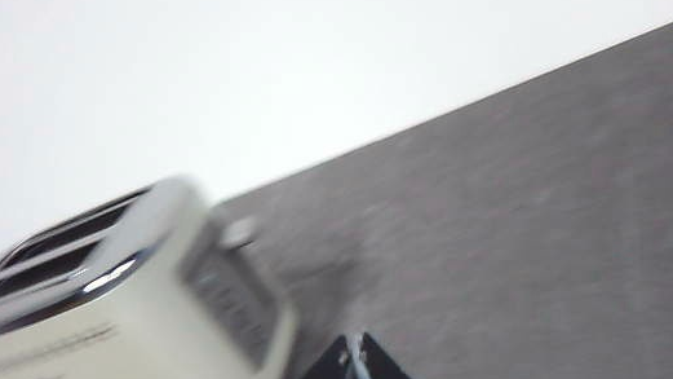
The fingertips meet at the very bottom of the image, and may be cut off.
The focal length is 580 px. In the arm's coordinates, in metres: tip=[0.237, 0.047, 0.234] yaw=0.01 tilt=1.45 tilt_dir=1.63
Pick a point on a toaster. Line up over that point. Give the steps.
Toaster: at (100, 343)
Spot straight below the gripper: below the image
Gap right in the image ≈ -0.219 m
Gap up in the image ≈ 0.213 m
Image right, in the arm's axes = (cos(yaw), sin(yaw)) = (cos(0.01), sin(0.01)) = (1.000, 0.010)
Image up, in the arm's axes = (-sin(yaw), cos(yaw)) = (-0.010, 1.000)
Move = gap right × image right + gap up × image up = -0.219 × (1.000, 0.010) + 0.213 × (-0.010, 1.000) = (-0.221, 0.211) m
Goal = tip + move = (0.237, 0.047) + (-0.221, 0.211) = (0.016, 0.258) m
Distance to move = √((-0.221)² + 0.211²) = 0.306 m
Already lined up (within 0.02 m)? 0.306 ≥ 0.02, so no
